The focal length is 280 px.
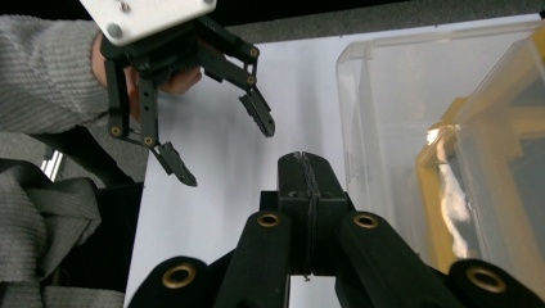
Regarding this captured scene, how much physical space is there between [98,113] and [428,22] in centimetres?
120.8

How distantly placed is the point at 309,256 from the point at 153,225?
0.917 ft

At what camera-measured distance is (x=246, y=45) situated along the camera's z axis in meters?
0.222

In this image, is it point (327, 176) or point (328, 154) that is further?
point (328, 154)

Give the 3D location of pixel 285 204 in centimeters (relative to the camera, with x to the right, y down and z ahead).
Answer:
(0.4, 1.5, 8.1)

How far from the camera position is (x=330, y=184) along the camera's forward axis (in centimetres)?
9.0

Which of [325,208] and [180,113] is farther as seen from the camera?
[180,113]

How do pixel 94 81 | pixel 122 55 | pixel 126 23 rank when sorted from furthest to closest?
pixel 94 81
pixel 122 55
pixel 126 23

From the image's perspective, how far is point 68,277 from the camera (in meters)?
0.352

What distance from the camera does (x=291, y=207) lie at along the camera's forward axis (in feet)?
0.266

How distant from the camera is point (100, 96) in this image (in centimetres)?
27.6

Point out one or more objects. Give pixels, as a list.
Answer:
- clear plastic bin [391, 121]

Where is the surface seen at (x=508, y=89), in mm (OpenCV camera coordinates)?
(120, -33, 140)

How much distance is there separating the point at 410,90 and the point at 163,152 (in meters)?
0.171

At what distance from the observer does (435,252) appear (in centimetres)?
25.3

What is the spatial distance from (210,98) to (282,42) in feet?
0.425

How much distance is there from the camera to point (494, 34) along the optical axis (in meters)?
0.123

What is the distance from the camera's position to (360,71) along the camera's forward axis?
132mm
